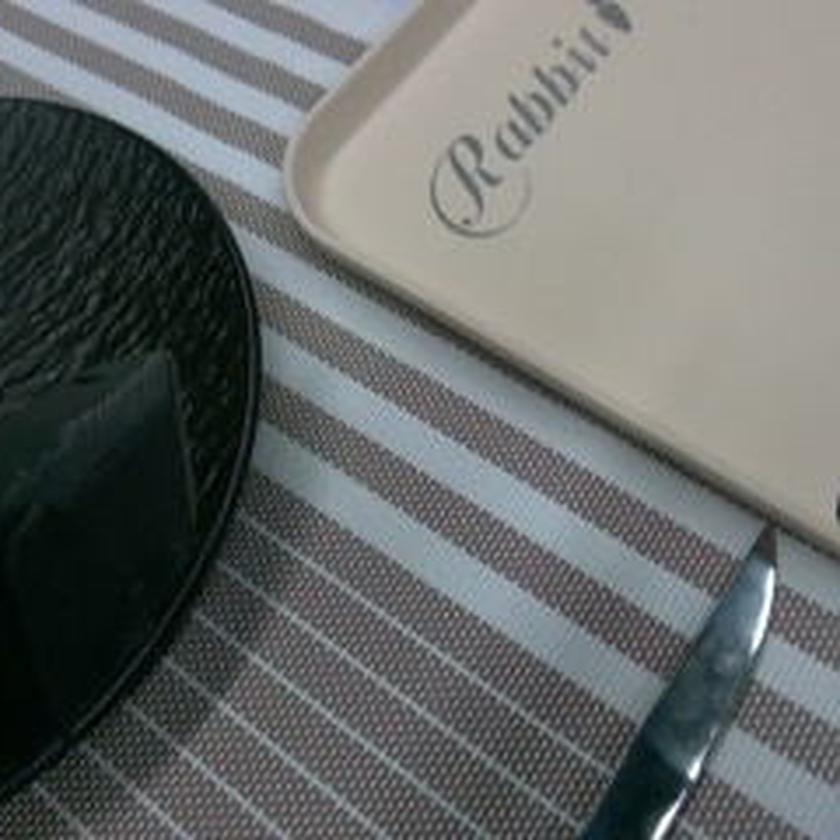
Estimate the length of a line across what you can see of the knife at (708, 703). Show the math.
Actual size ≈ 1.4 cm
Opposite edges: (673, 683), (731, 716)
Size in the image = √((731 - 673)² + (716 - 683)²) = 67 px
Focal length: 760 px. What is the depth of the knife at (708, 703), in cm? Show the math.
Distance = focal length · actual size / size in the image = 760 · 1.4 / 67 = 15.9 cm
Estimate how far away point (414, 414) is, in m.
0.20
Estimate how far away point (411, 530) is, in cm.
19.1
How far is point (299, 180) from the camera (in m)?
0.22
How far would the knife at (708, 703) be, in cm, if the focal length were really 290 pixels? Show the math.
Distance = focal length · actual size / size in the image = 290 · 1.4 / 67 = 6.1 cm
